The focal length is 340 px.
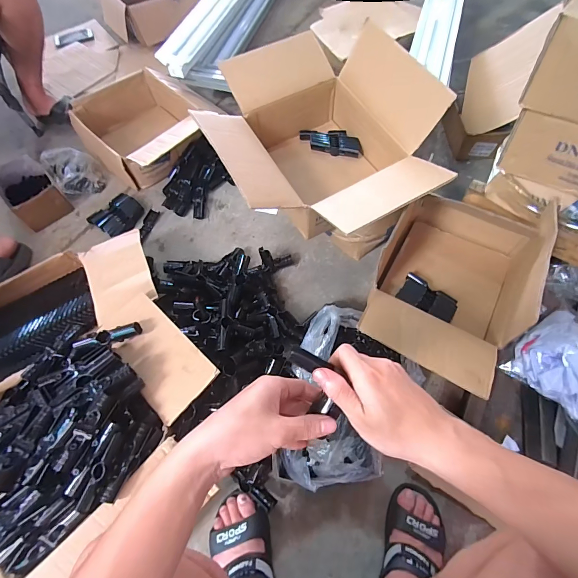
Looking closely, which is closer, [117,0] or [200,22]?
[200,22]

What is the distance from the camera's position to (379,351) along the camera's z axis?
30.66 inches

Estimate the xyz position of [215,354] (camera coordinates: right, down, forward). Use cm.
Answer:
(-15.9, 14.2, 74.1)

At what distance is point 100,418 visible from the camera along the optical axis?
0.579 meters

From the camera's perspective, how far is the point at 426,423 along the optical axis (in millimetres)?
305

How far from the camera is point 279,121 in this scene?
882 mm

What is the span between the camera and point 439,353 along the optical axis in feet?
2.096

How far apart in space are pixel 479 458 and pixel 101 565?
312 millimetres

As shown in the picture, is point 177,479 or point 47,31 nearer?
point 177,479

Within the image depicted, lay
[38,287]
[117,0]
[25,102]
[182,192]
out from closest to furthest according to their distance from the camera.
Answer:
[38,287] → [182,192] → [25,102] → [117,0]

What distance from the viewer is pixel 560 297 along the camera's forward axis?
789mm

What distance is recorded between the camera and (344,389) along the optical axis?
32.7cm

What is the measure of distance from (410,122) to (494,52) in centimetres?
54.5

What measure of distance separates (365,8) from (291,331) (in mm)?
1184

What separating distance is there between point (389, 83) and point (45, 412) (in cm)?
94.2

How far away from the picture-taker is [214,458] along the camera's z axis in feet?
0.947

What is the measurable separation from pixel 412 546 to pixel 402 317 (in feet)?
1.349

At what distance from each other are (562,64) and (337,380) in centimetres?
59.7

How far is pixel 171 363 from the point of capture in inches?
26.67

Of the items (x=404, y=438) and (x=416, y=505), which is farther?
(x=416, y=505)

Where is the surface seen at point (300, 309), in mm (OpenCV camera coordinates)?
(29, 52, 873)

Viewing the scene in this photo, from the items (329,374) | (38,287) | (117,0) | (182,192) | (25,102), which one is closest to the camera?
(329,374)

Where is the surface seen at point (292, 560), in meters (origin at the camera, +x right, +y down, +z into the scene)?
(0.007, 0.515, 0.640)
